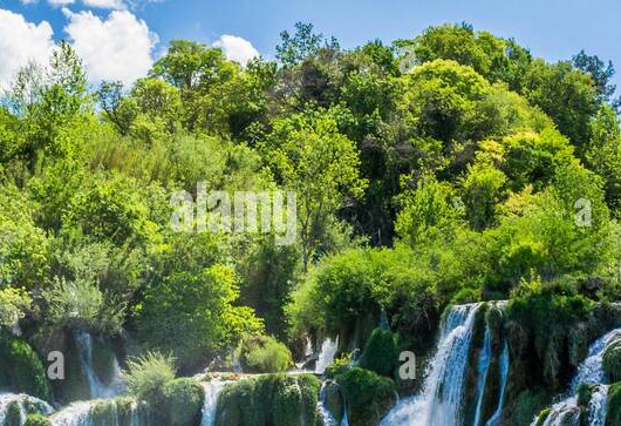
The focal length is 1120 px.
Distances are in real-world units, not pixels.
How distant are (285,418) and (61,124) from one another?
101 ft

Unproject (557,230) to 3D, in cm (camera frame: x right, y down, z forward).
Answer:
(959, 71, 4442)

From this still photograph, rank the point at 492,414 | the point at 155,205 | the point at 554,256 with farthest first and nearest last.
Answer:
the point at 155,205 → the point at 554,256 → the point at 492,414

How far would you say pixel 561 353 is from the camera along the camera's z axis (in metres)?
34.2

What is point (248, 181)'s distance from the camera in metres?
61.5

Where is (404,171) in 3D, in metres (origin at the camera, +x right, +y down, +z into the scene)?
(5.69, -2.47, 68.77)

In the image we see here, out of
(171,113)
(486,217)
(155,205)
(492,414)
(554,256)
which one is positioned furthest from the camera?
(171,113)

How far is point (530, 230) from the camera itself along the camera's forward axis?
46.2 m

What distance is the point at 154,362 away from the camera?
38.4 metres

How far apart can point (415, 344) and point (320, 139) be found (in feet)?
67.7

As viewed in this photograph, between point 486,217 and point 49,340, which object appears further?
point 486,217

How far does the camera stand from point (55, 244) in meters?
45.8

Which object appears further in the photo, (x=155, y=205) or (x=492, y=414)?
(x=155, y=205)

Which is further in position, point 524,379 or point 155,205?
point 155,205

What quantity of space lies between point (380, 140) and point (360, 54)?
32.3ft

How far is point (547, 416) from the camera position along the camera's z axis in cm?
3115

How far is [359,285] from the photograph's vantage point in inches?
1709

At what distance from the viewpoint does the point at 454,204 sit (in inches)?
2363

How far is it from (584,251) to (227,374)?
14847 millimetres

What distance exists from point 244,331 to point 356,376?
12.0 meters

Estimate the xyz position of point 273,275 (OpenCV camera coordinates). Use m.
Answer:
(-1.80, 3.00, 53.80)

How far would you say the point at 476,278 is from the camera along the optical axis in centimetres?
4268

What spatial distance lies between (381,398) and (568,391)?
20.8 feet
